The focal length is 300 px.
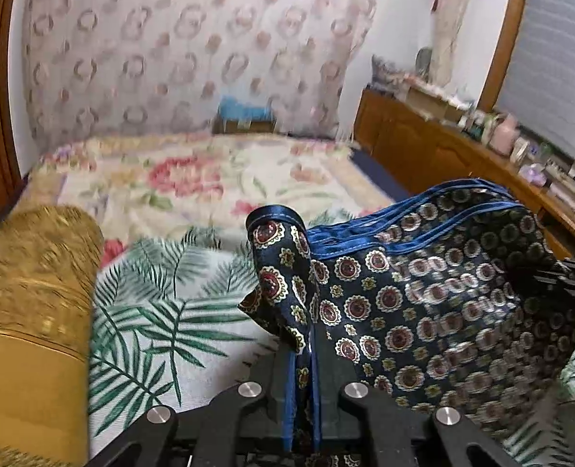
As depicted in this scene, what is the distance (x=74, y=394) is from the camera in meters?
0.112

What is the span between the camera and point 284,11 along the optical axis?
1492 mm

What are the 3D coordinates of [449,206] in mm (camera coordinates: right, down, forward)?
(100, -19, 164)

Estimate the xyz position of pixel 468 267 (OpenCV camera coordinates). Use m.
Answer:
(0.109, 0.019, 0.154)

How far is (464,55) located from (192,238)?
217.3 cm

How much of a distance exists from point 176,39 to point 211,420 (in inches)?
75.71

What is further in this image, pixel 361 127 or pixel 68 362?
pixel 361 127

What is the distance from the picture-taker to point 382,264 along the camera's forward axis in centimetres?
15.2

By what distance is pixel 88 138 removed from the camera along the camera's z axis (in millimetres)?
1528

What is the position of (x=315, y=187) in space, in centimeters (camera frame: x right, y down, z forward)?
(9.3, -15.5, 97.6)

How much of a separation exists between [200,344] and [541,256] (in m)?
0.230

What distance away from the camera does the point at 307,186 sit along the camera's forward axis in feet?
3.194

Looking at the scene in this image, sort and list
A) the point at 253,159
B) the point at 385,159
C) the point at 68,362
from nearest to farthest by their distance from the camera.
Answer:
the point at 68,362, the point at 253,159, the point at 385,159

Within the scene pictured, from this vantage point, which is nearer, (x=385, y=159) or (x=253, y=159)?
(x=253, y=159)

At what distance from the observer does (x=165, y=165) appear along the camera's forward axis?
0.928 m

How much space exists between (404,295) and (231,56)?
1891mm

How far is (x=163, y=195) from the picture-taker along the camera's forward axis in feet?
2.554

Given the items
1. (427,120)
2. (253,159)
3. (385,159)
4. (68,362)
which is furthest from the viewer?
(385,159)

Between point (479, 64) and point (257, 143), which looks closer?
point (257, 143)

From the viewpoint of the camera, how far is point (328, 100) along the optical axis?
1.983 meters

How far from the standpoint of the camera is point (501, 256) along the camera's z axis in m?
0.147

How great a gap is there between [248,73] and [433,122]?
1174mm

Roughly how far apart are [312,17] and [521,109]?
1454 mm
